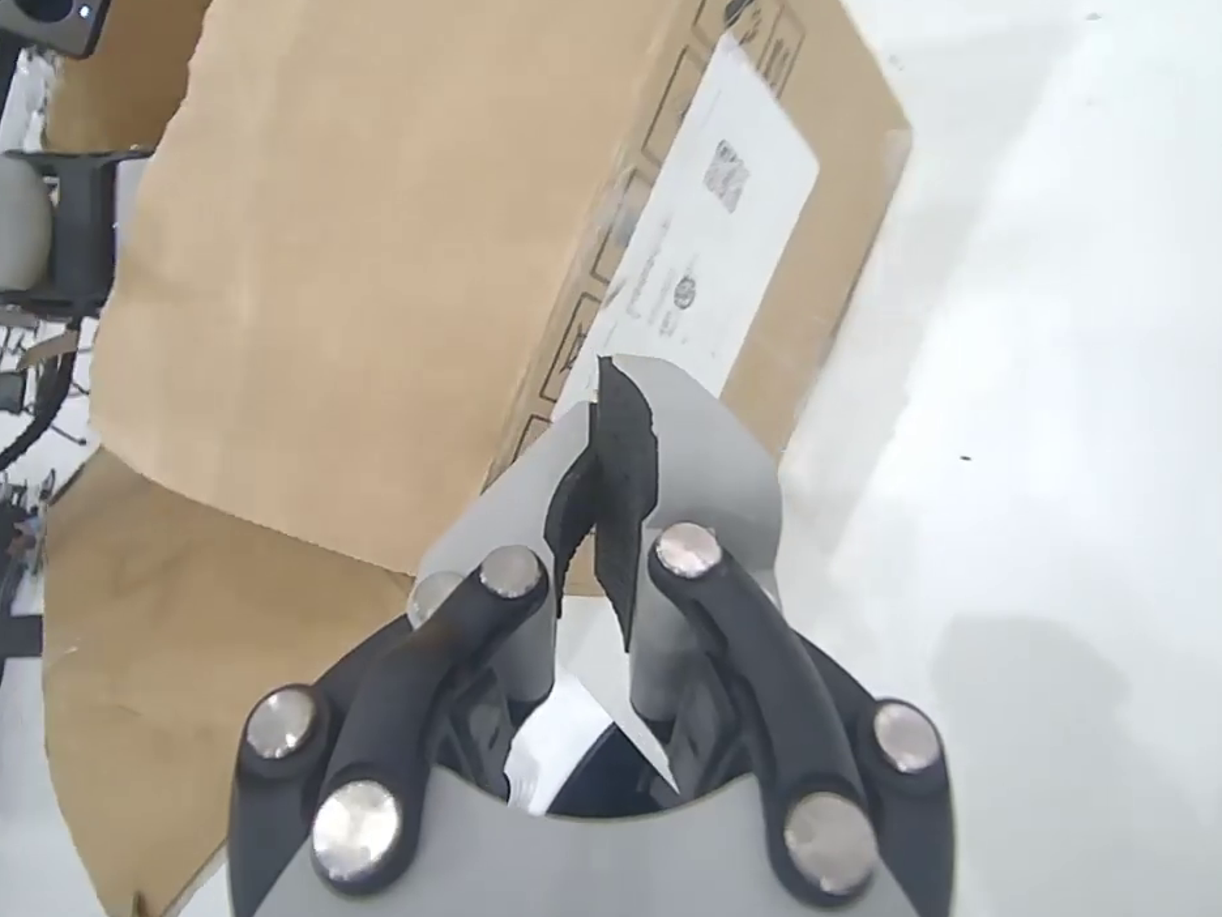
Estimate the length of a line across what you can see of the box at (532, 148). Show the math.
Actual span ≈ 25.2 cm
Edge pixels: (196, 54), (870, 243)
Span in pixels = √((870 − 196)² + (243 − 54)²) = 700 px
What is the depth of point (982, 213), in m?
0.254
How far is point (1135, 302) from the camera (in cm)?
21.1
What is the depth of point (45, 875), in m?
2.665
